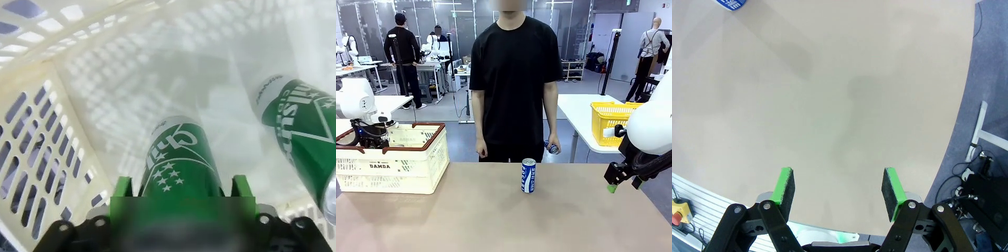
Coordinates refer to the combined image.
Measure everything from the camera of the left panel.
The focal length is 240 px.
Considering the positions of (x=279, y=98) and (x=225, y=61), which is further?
(x=225, y=61)

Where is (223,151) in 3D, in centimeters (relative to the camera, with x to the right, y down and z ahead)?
(5.3, 2.4, 22.4)

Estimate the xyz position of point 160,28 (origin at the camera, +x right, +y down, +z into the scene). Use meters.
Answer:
(-0.006, -0.078, 0.182)

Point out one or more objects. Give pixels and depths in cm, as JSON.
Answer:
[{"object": "green can", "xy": [182, 152], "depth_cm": 13.8}, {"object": "shopping basket", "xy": [13, 156], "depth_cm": 13.2}]

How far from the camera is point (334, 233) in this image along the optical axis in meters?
0.178

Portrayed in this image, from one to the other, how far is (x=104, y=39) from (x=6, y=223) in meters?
0.157

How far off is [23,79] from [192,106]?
0.142 meters

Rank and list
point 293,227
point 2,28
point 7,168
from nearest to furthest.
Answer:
point 2,28 < point 293,227 < point 7,168

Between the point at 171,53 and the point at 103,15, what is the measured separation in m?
0.088

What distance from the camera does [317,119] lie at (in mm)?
108

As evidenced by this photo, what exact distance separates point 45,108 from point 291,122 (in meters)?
0.181

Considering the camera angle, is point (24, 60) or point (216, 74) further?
point (216, 74)

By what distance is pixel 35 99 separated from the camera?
0.552ft

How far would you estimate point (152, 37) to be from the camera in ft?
0.611

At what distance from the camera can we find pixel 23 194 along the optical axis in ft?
0.430

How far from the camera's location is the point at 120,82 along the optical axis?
0.203 meters

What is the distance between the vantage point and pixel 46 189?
0.154m

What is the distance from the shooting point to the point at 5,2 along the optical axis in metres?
0.041
